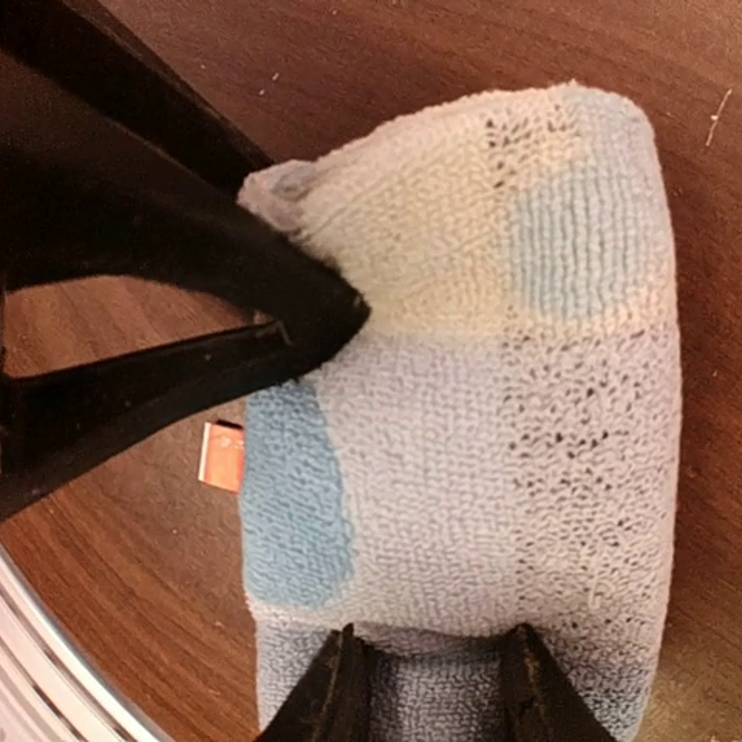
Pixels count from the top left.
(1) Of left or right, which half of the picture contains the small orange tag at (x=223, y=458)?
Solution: Left
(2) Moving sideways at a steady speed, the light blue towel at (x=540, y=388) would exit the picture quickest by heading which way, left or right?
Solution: Right
